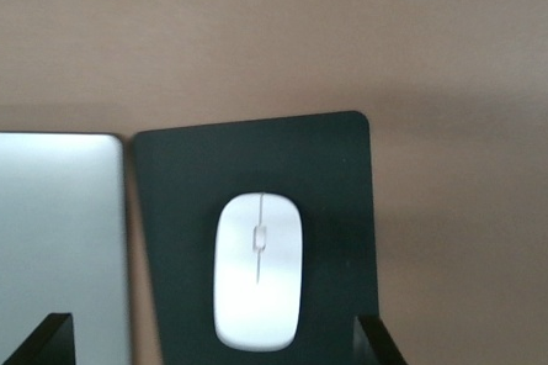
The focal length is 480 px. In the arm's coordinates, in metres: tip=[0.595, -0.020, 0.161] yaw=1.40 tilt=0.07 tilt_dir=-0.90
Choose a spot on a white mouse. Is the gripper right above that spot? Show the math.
White mouse: pixel (260, 231)
Going straight down, the gripper lands at: (240, 219)
Gap right in the picture ≈ 0.014 m
Gap up in the picture ≈ -0.008 m
Picture right, in the arm's axes = (cos(yaw), sin(yaw)) = (cos(1.40), sin(1.40)) = (0.170, 0.985)
Picture up, in the arm's axes = (-sin(yaw), cos(yaw)) = (-0.985, 0.170)
Move = gap right × picture right + gap up × picture up = 0.014 × (0.170, 0.985) + (-0.008) × (-0.985, 0.170) = (0.010, 0.012) m
New position = tip + move = (0.595, -0.020) + (0.010, 0.012) = (0.605, -0.008) m
Distance to move = √(0.010² + 0.012²) = 0.016 m
Lined up (within 0.02 m)? 0.016 < 0.02, so yes
